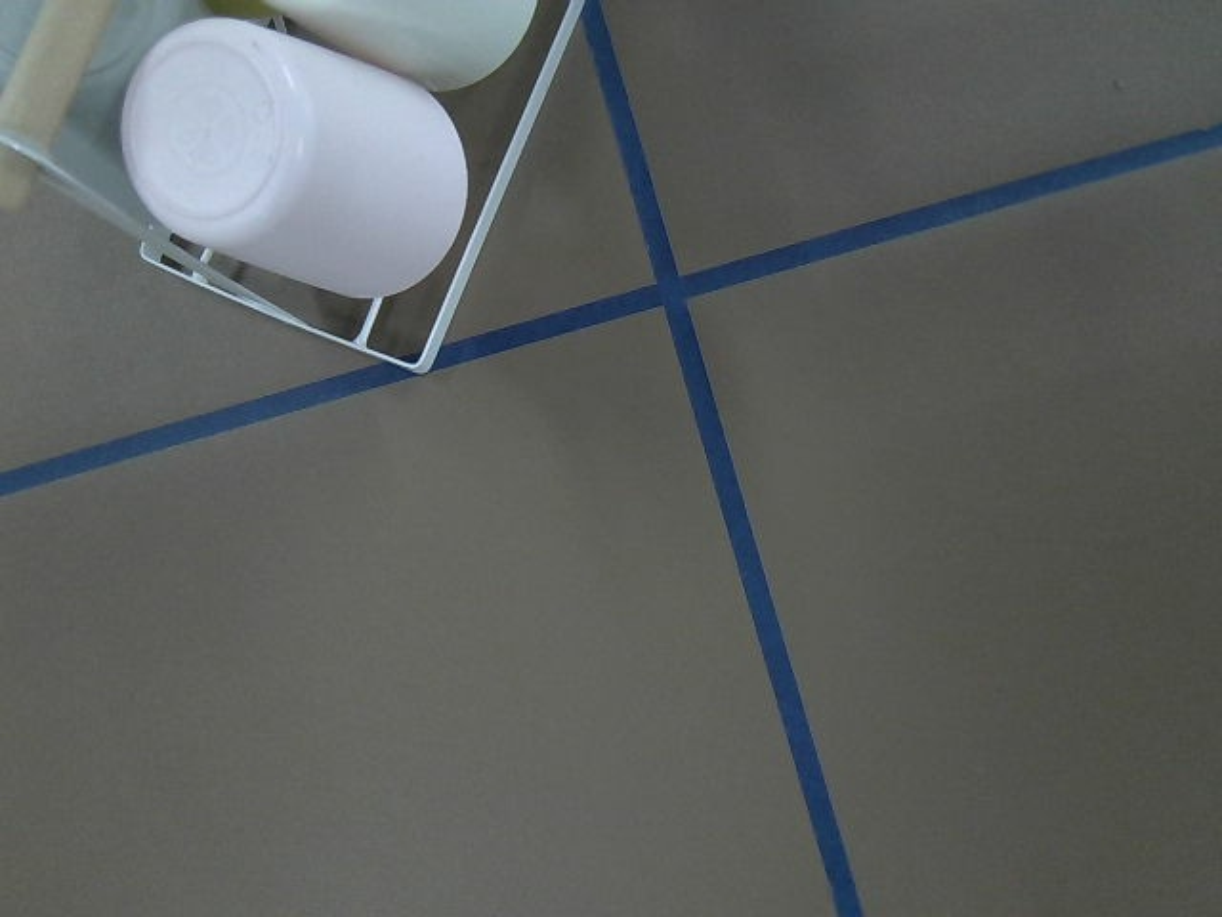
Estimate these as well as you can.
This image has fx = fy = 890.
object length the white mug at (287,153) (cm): 10.0
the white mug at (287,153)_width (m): 0.063
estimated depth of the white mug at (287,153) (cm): 22.3
